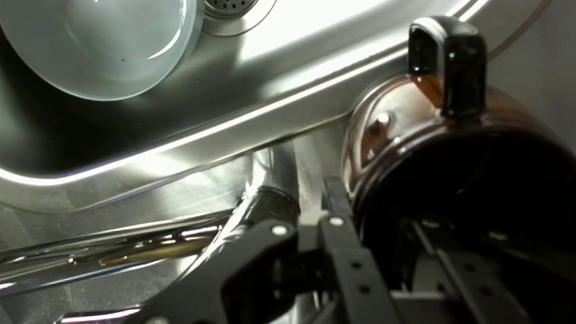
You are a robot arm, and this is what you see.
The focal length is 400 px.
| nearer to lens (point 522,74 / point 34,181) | point 34,181 |
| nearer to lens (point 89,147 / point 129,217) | point 129,217 |
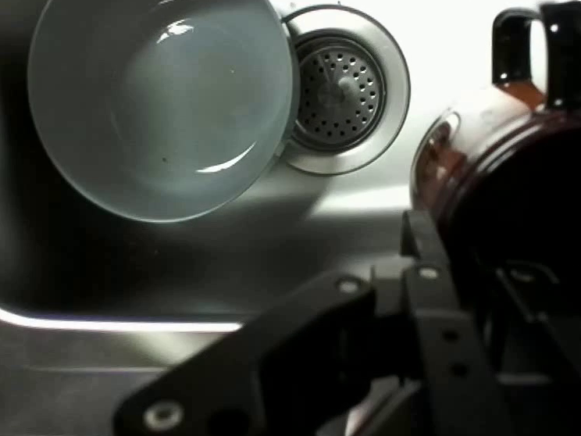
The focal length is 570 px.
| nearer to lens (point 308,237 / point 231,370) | point 231,370 |
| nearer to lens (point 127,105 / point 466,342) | point 466,342 |
